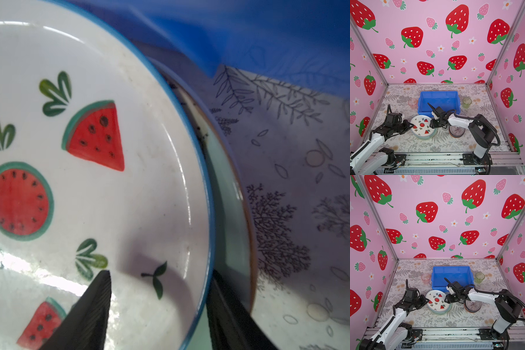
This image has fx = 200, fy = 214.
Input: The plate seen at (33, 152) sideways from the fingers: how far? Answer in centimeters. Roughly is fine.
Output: 7 centimeters left
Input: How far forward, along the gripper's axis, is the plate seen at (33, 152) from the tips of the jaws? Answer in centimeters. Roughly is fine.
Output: Roughly 4 centimeters
